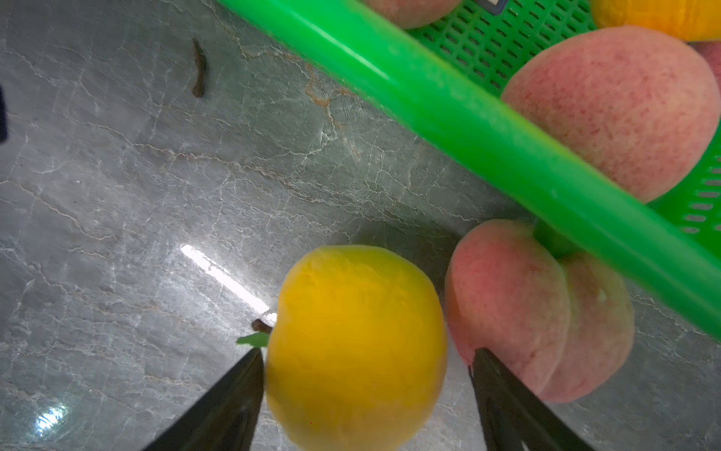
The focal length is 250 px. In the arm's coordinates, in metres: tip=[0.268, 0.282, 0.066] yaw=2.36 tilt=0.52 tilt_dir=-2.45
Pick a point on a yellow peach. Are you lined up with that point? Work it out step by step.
Yellow peach: pixel (355, 343)
Where the gripper would land: (366, 365)
Error right in the image ≈ -0.004 m
Error up in the image ≈ 0.011 m
Image right, in the arm's axes = (cos(yaw), sin(yaw)) = (cos(2.36), sin(2.36)) = (-0.710, 0.704)
Image up, in the arm's axes = (-sin(yaw), cos(yaw)) = (-0.704, -0.710)
Move = error right × image right + error up × image up = -0.004 × (-0.710, 0.704) + 0.011 × (-0.704, -0.710) = (-0.005, -0.011) m
New position = tip + move = (0.268, 0.282) + (-0.005, -0.011) = (0.263, 0.271) m
Length of the move = √((-0.005)² + (-0.011)²) = 0.012 m
Lined up (within 0.02 m)? 0.012 < 0.02, so yes
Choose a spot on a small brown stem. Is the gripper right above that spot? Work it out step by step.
Small brown stem: pixel (201, 70)
Where the gripper would land: (366, 365)
Error right in the image ≈ -0.094 m
Error up in the image ≈ 0.133 m
Image right, in the arm's axes = (cos(yaw), sin(yaw)) = (cos(2.36), sin(2.36)) = (-0.710, 0.704)
Image up, in the arm's axes = (-sin(yaw), cos(yaw)) = (-0.704, -0.710)
Move = error right × image right + error up × image up = -0.094 × (-0.710, 0.704) + 0.133 × (-0.704, -0.710) = (-0.027, -0.161) m
New position = tip + move = (0.268, 0.282) + (-0.027, -0.161) = (0.241, 0.121) m
Length of the move = √((-0.027)² + (-0.161)²) = 0.163 m
Lined up (within 0.02 m)? 0.163 ≥ 0.02, so no
